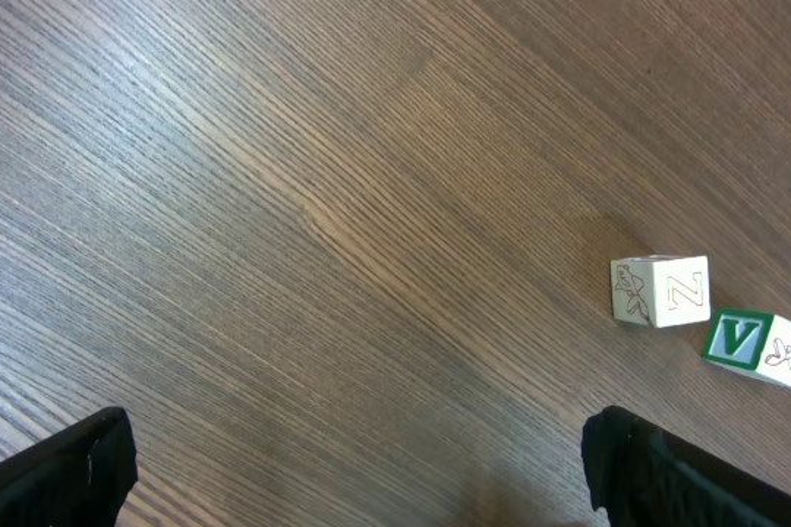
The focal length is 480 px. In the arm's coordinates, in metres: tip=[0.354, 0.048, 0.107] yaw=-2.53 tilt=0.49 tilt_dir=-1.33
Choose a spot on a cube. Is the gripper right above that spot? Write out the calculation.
Cube: at (661, 293)
Going straight down, the gripper lands at: (314, 338)
Error right in the image: about 0.153 m
Error up in the image: about 0.021 m
Image right, in the arm's axes = (cos(yaw), sin(yaw)) = (cos(-2.53), sin(-2.53)) = (-0.819, -0.574)
Image up, in the arm's axes = (-sin(yaw), cos(yaw)) = (0.574, -0.819)
Move = error right * image right + error up * image up = 0.153 * (-0.819, -0.574) + 0.021 * (0.574, -0.819) = (-0.113, -0.105) m
Target = tip + move = (0.354, 0.048) + (-0.113, -0.105) = (0.241, -0.057) m
Distance to move = sqrt((-0.113)^2 + (-0.105)^2) = 0.154 m
Lined up (within 0.02 m)? 0.154 >= 0.02, so no
